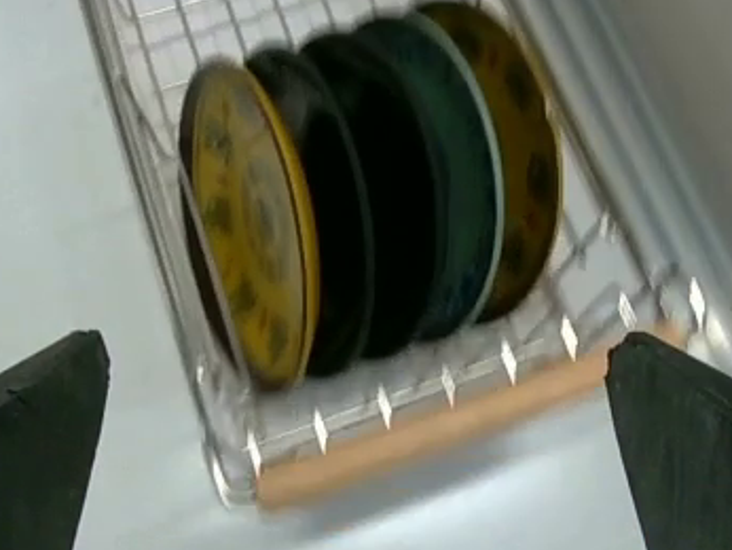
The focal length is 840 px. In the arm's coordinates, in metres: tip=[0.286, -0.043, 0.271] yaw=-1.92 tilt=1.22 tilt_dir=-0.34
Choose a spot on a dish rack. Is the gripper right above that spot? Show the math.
Dish rack: at (443, 419)
Going straight down, the gripper lands at: (363, 427)
Offset right in the picture ≈ 0.024 m
Offset up in the picture ≈ 0.001 m
Picture right, in the arm's axes = (cos(yaw), sin(yaw)) = (cos(-1.92), sin(-1.92)) = (-0.342, -0.940)
Picture up, in the arm's axes = (-sin(yaw), cos(yaw)) = (0.940, -0.342)
Move = offset right × picture right + offset up × picture up = 0.024 × (-0.342, -0.940) + 0.001 × (0.940, -0.342) = (-0.007, -0.023) m
Goal = tip + move = (0.286, -0.043) + (-0.007, -0.023) = (0.279, -0.066) m
Length of the move = √((-0.007)² + (-0.023)²) = 0.024 m
Lined up (within 0.02 m)? 0.024 ≥ 0.02, so no
